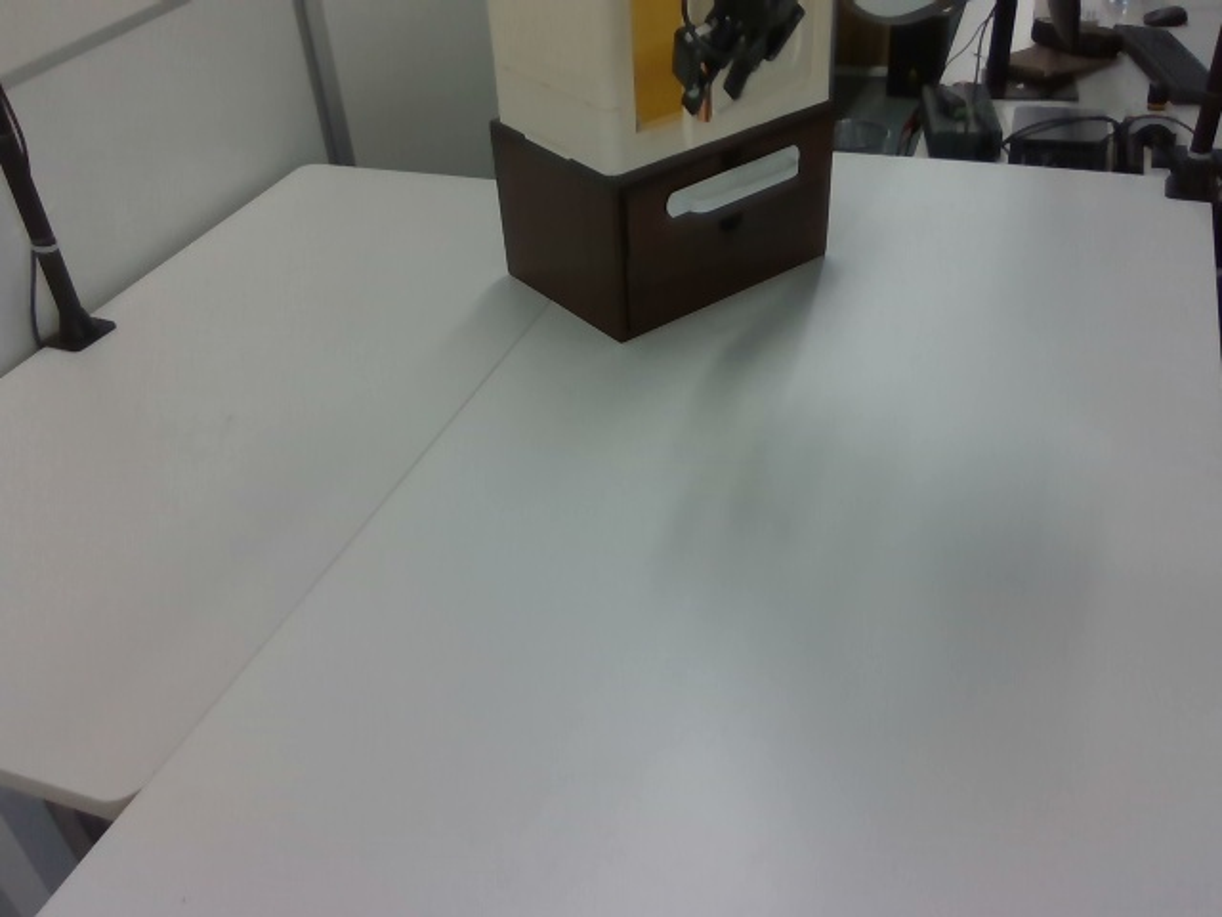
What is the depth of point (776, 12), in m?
1.023
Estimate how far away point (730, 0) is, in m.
1.023
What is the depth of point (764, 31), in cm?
107.3
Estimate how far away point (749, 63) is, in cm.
112.8
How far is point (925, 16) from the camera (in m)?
0.885
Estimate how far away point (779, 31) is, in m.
1.113
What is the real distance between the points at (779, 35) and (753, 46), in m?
0.029
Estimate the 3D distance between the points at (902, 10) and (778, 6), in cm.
17.3
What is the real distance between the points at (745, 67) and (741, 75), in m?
0.010
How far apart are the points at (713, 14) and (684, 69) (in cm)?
6.2
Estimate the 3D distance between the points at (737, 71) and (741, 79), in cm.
0.8
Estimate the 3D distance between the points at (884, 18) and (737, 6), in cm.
17.9
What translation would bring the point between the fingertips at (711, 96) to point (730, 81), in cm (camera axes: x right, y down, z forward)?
1.9, -1.6, 0.2
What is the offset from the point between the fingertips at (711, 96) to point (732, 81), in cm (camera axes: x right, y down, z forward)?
2.1, -1.5, 0.0
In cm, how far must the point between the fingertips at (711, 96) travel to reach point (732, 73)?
3.0
